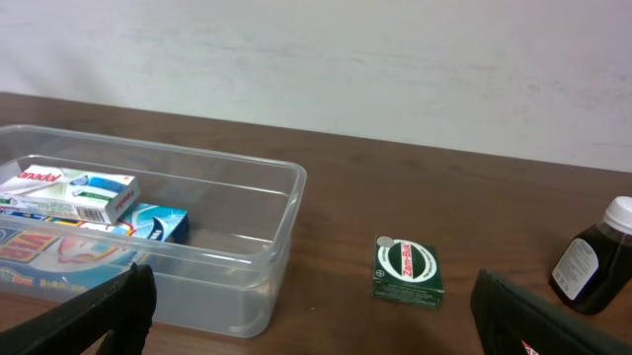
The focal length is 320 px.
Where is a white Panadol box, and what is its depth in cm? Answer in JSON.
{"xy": [64, 192], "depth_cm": 29.6}
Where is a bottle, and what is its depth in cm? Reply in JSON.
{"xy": [591, 274], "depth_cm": 28.3}
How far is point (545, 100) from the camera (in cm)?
52.9
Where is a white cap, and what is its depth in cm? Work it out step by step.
Pixel: (617, 217)
Edges: (617, 197), (617, 229)
Size in the image = 229 - 197 = 32 px
Physical size ~ 2.7 cm
Depth = focal length * physical size / size in the image = 320 * 2.7 / 32 = 27.0 cm
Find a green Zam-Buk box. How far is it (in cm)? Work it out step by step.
Pixel: (407, 275)
Edges: (374, 265), (441, 278)
Size in the image = sqrt((441 - 374)**2 + (278 - 265)**2) = 68 px
Physical size ~ 6.1 cm
Depth = focal length * physical size / size in the image = 320 * 6.1 / 68 = 28.7 cm
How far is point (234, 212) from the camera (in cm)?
33.9
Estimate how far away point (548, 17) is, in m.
0.471
